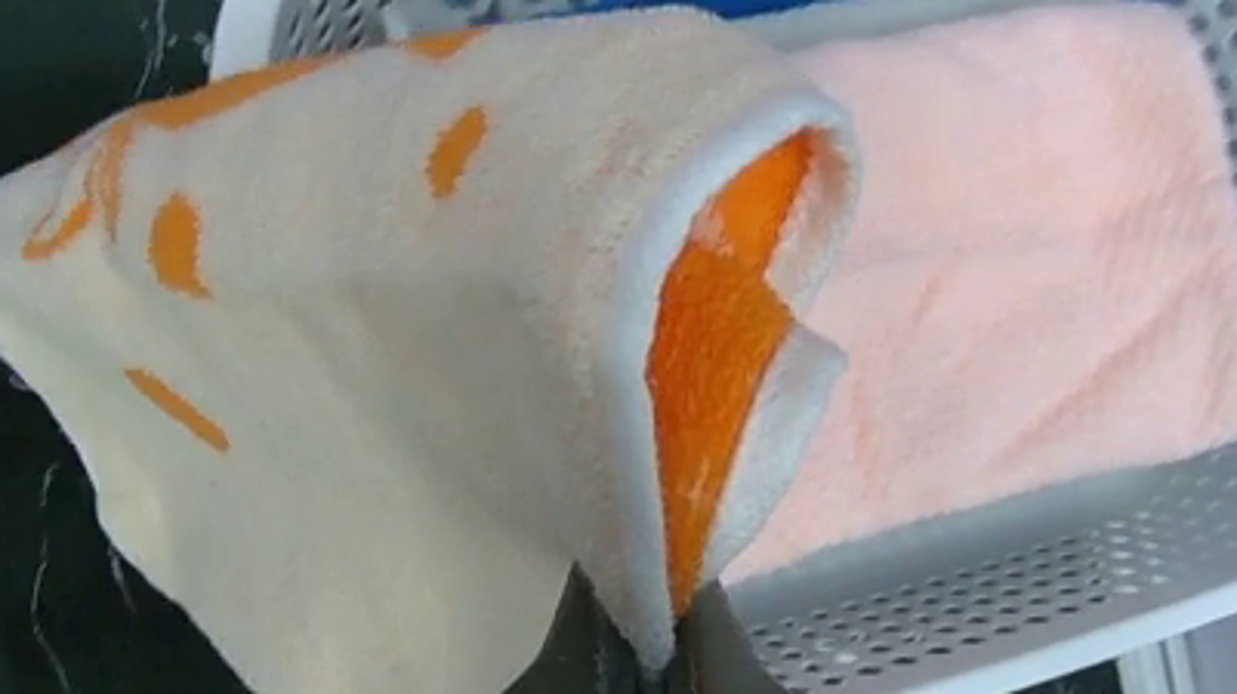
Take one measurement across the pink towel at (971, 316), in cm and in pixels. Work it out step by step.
Physical span ~ 12.8 cm
Endpoints: (914, 33), (1007, 495)
Span in the image = sqrt((1007 - 914)**2 + (495 - 33)**2) = 471 px
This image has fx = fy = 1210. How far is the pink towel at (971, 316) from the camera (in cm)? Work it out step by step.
Distance = focal length * physical span / span in the image = 1210 * 12.8 / 471 = 32.9 cm
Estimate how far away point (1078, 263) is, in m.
0.330
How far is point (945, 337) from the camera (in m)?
0.322
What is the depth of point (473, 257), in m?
0.125
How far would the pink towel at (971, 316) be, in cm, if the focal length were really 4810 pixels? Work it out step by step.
Distance = focal length * physical span / span in the image = 4810 * 12.8 / 471 = 130.7 cm
